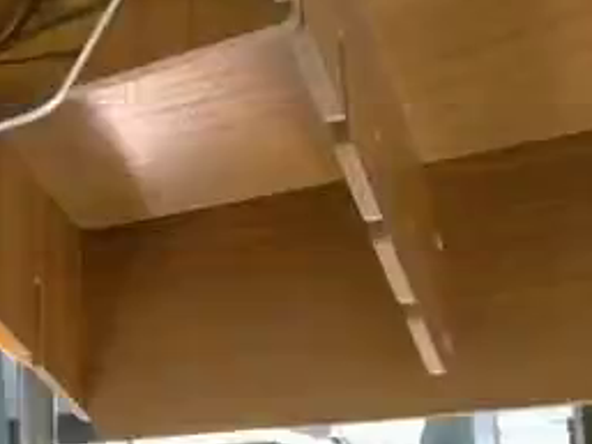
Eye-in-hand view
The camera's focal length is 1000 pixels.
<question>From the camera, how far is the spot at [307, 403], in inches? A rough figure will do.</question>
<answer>10 in</answer>
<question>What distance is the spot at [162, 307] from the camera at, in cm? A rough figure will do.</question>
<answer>27 cm</answer>
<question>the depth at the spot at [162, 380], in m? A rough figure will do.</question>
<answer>0.26 m</answer>
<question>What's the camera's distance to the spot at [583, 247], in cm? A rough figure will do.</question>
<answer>24 cm</answer>
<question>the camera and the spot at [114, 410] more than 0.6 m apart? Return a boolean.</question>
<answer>False</answer>
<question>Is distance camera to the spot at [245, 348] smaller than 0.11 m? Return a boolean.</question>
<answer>False</answer>
